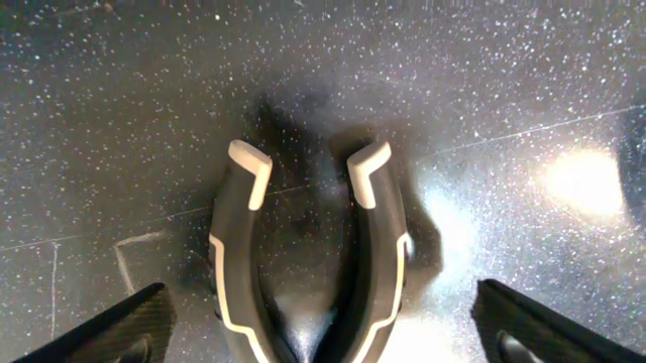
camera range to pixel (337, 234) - 11 centimeters.
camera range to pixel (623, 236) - 12 centimeters.
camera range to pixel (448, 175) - 11 centimeters.
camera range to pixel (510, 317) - 8 centimeters.
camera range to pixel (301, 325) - 11 centimeters.
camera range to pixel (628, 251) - 12 centimeters.
